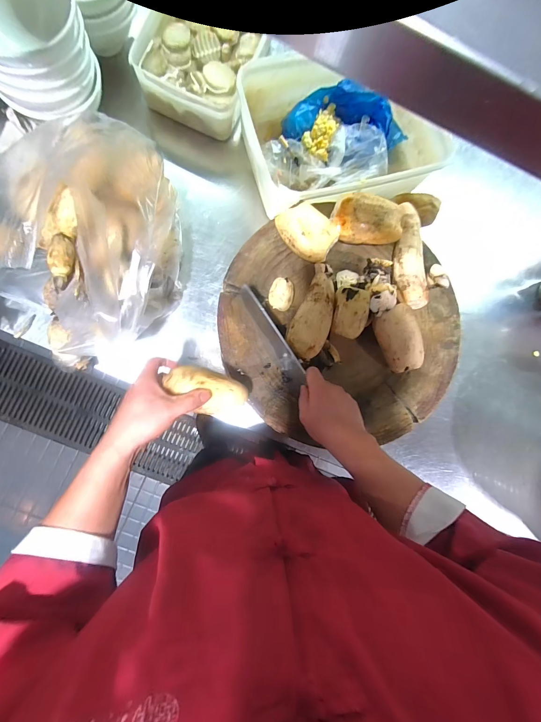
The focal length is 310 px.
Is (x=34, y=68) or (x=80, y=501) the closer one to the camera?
(x=80, y=501)

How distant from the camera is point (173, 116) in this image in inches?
25.04

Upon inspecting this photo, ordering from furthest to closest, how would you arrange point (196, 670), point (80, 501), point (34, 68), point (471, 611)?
point (34, 68)
point (80, 501)
point (471, 611)
point (196, 670)

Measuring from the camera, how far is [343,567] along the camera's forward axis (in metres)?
0.26

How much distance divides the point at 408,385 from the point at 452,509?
0.846ft

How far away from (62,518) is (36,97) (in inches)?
26.17

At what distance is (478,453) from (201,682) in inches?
29.05

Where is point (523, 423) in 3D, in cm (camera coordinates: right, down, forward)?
(59.3, 14.5, 73.2)

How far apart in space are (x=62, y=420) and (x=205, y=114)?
1249 mm

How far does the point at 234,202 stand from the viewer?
0.66m

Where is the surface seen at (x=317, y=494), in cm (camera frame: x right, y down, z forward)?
(5.7, 16.1, 37.7)

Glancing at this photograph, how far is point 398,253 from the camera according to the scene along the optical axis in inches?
22.86

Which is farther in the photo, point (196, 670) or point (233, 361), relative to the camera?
point (233, 361)

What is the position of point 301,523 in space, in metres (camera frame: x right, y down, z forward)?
(0.031, 0.164, 0.317)

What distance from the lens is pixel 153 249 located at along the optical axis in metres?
0.47

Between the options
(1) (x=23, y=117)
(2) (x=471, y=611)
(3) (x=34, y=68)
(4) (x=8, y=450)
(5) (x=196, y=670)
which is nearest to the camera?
(5) (x=196, y=670)

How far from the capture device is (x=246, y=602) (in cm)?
22.9

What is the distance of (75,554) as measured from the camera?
326 mm

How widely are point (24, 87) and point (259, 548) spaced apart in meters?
0.77

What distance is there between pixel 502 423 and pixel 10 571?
89.6 centimetres

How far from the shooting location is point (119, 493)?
0.38m

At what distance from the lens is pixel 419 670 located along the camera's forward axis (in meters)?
0.18

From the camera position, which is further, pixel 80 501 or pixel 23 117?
pixel 23 117
